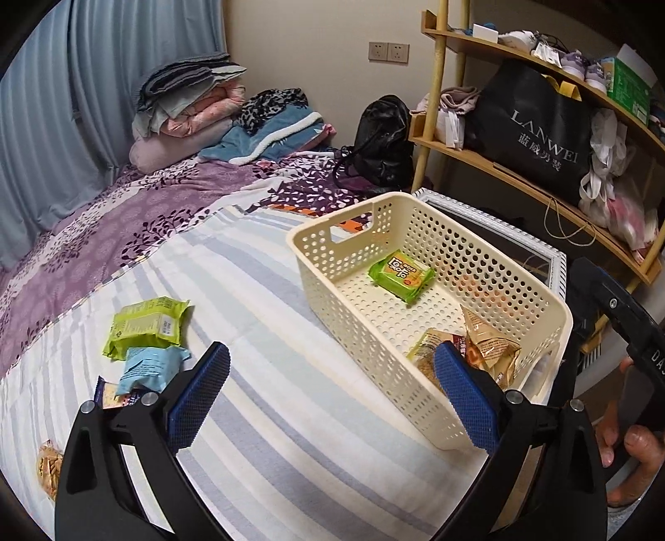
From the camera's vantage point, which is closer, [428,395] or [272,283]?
[428,395]

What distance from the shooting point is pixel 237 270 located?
1.292 ft

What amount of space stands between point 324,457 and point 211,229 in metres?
0.603

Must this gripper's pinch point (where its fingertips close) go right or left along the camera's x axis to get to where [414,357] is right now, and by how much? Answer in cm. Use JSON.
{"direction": "right", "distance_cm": 6.9}

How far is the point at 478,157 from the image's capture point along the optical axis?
1.754 feet

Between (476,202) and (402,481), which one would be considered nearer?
(402,481)

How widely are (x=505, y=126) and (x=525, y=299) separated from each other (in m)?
0.452

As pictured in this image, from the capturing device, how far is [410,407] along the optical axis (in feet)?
0.661

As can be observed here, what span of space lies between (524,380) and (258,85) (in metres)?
1.667

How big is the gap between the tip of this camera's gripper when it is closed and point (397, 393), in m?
0.126

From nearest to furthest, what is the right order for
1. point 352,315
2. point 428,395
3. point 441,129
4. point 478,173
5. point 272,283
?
1. point 428,395
2. point 352,315
3. point 272,283
4. point 441,129
5. point 478,173

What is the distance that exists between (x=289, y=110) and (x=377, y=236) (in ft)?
3.295

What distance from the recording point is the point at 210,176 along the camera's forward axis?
878 mm

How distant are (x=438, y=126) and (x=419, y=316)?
51.4cm

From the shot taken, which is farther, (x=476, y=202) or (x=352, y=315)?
(x=476, y=202)

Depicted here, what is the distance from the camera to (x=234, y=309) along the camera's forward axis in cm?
33.2

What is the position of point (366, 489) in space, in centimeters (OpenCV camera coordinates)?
(3.4, 19.9, 17.1)

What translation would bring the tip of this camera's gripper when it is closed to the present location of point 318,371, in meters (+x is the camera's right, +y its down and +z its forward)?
(-0.013, 0.073, 0.137)

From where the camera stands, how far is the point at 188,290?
367mm

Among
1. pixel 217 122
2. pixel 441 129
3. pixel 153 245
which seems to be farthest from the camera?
pixel 217 122

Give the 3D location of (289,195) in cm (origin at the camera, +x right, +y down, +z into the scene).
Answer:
(-12.3, -23.9, 75.8)

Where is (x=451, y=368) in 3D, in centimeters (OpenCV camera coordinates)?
(5.0, 3.9, 9.2)

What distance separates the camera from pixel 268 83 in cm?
111.8

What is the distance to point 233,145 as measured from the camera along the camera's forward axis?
1071mm

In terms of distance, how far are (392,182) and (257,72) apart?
1.129m

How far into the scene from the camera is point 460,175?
80.2 centimetres

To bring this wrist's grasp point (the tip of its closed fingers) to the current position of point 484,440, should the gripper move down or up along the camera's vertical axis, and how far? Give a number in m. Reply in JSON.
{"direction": "down", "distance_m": 0.018}
